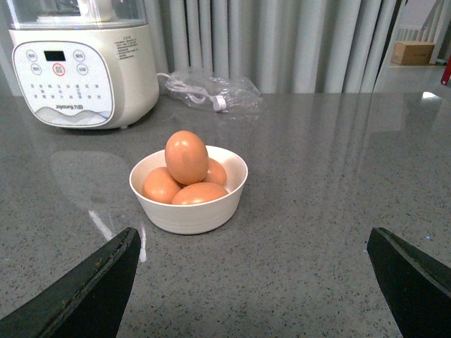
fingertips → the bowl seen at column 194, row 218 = 6.2 inches
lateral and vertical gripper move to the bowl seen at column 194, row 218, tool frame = 1.4 inches to the left, 3.6 inches down
